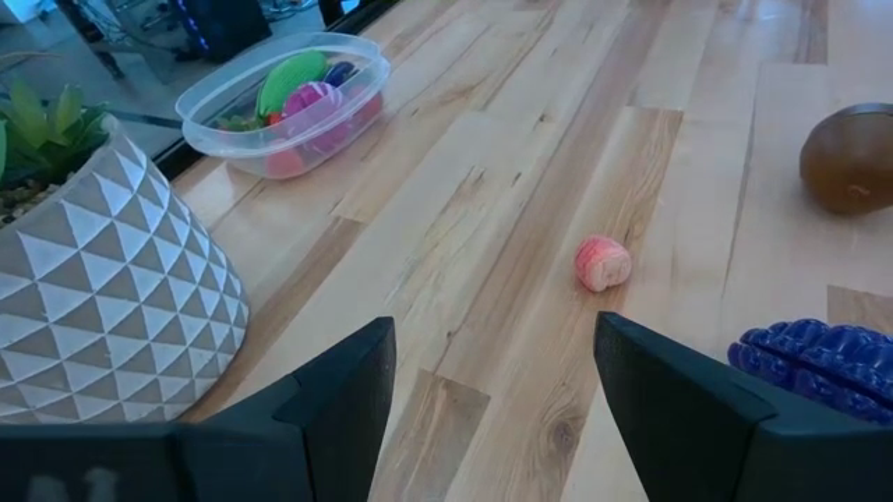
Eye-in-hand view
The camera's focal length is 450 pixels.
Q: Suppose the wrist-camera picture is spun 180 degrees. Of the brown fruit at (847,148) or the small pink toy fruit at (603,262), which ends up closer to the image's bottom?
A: the brown fruit
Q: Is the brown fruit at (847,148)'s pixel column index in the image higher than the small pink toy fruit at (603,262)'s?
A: yes
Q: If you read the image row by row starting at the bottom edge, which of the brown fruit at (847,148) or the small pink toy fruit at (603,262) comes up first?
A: the small pink toy fruit
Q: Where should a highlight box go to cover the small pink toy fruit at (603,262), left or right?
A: right
